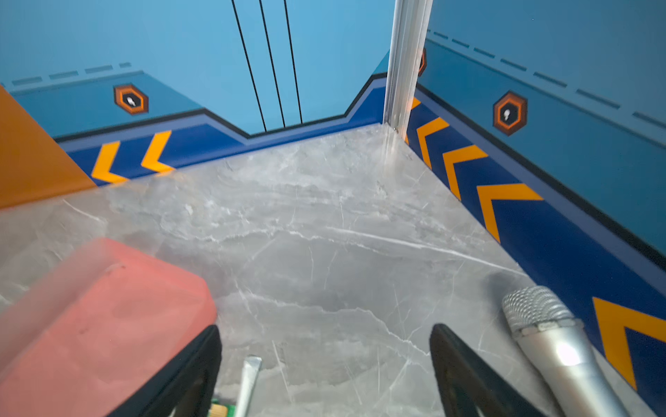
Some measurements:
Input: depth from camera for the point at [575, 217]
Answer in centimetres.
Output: About 24.2 cm from the camera.
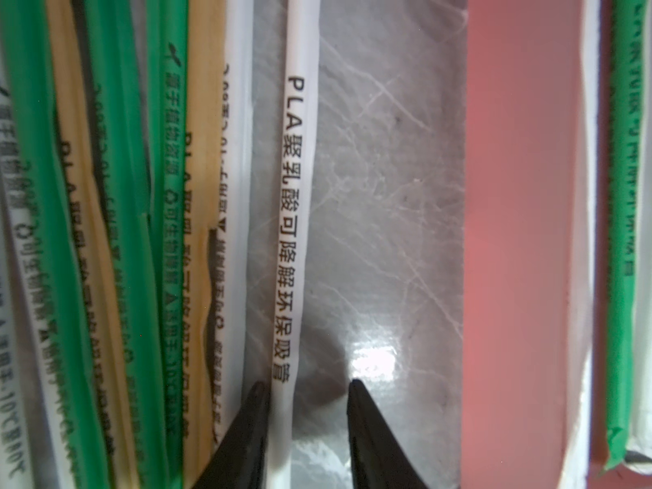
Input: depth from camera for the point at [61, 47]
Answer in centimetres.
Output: About 6.9 cm from the camera.
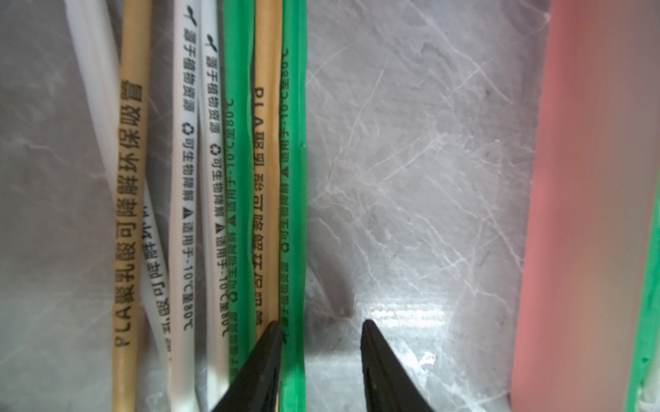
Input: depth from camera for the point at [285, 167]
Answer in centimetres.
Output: About 9.5 cm from the camera.
